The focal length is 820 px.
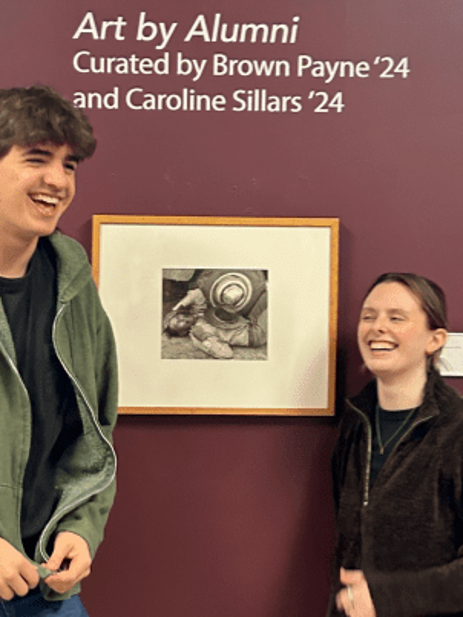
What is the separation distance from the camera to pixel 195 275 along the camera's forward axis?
7.30 feet

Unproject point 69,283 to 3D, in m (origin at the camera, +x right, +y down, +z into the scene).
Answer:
(-0.33, -0.05, 1.70)

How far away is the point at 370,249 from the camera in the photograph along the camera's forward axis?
228 cm

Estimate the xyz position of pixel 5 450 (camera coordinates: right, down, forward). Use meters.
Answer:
(-0.43, 0.27, 1.55)

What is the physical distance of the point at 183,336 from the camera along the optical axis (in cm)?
223

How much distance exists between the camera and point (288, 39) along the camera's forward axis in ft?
7.48

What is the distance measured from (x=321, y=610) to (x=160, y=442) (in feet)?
2.09

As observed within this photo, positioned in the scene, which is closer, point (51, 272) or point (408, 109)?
point (51, 272)

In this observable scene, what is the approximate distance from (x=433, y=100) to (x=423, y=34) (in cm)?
18

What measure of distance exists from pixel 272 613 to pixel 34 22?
5.66ft

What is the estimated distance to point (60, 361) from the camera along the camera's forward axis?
1661 mm

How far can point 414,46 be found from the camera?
2295mm

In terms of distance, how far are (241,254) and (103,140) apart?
0.48m

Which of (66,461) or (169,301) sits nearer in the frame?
(66,461)

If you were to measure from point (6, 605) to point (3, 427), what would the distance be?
0.35m

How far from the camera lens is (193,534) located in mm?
2229

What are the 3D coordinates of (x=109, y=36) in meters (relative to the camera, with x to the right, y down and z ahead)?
(-0.33, -0.73, 2.25)

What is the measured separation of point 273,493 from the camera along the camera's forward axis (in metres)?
2.24

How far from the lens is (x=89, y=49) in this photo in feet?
7.35

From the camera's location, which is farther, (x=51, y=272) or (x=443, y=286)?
(x=443, y=286)

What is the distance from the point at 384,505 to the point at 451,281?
785 mm
